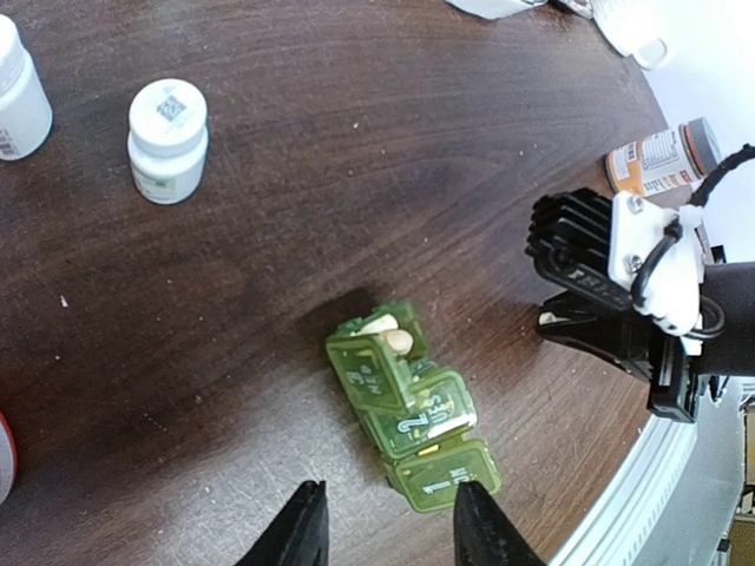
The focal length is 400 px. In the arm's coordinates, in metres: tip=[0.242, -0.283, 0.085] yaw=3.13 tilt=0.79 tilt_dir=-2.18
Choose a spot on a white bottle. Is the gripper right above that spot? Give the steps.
White bottle: pixel (169, 138)
Where the gripper would land: (302, 447)
Gap right in the picture ~ -0.065 m
Gap up in the picture ~ 0.100 m
Picture right, in the arm's axes = (cos(yaw), sin(yaw)) = (cos(3.13), sin(3.13)) = (-1.000, 0.012)
Picture up, in the arm's axes = (-sin(yaw), cos(yaw)) = (-0.012, -1.000)
Move = gap right * picture right + gap up * picture up = -0.065 * (-1.000, 0.012) + 0.100 * (-0.012, -1.000) = (0.064, -0.101) m
Goal = tip + move = (0.242, -0.283) + (0.064, -0.101) = (0.306, -0.384) m
Distance to move = sqrt(0.064**2 + (-0.101)**2) = 0.120 m
Lined up (within 0.02 m)? 0.120 >= 0.02, so no
